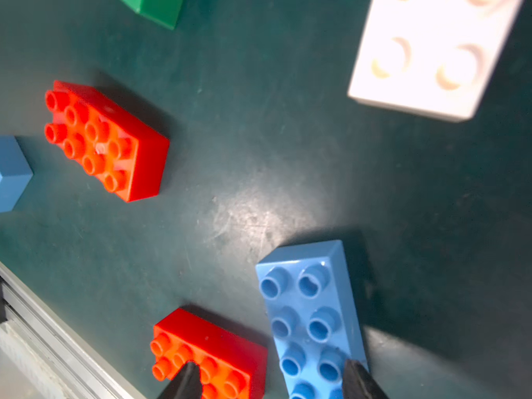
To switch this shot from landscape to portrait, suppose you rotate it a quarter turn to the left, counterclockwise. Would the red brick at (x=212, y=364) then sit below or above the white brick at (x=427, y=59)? Below.
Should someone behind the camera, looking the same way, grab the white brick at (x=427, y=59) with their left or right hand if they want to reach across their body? Left.
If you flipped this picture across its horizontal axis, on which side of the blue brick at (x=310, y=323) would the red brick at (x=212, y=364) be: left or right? Left.
